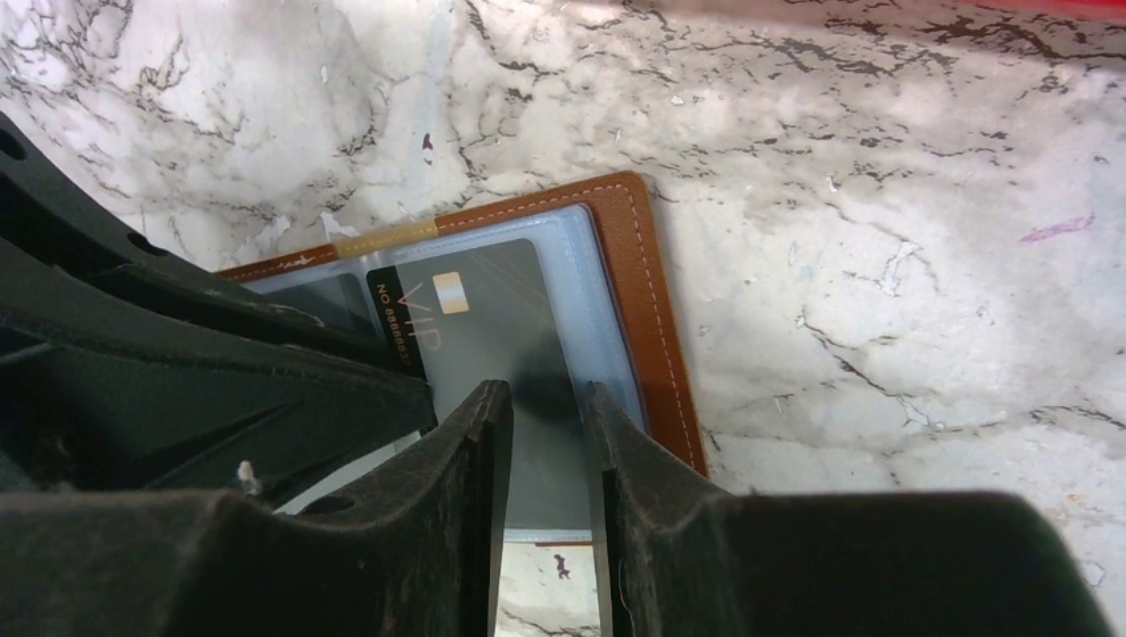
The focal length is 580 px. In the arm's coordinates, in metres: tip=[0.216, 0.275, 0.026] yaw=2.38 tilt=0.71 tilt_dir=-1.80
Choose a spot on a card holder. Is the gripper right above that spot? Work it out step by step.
Card holder: pixel (653, 319)
Spot straight below the gripper: (556, 386)
Offset right in the picture ≈ 0.026 m
Offset up in the picture ≈ 0.021 m
Picture right, in the arm's axes = (cos(yaw), sin(yaw)) = (cos(2.38), sin(2.38)) = (-0.724, 0.690)
Picture up, in the arm's axes = (-sin(yaw), cos(yaw)) = (-0.690, -0.724)
Move = offset right × picture right + offset up × picture up = 0.026 × (-0.724, 0.690) + 0.021 × (-0.690, -0.724) = (-0.033, 0.003) m
Goal = tip + move = (0.216, 0.275) + (-0.033, 0.003) = (0.183, 0.278) m
Distance to move = √((-0.033)² + 0.003²) = 0.033 m
Lined up (within 0.02 m)? 0.033 ≥ 0.02, so no
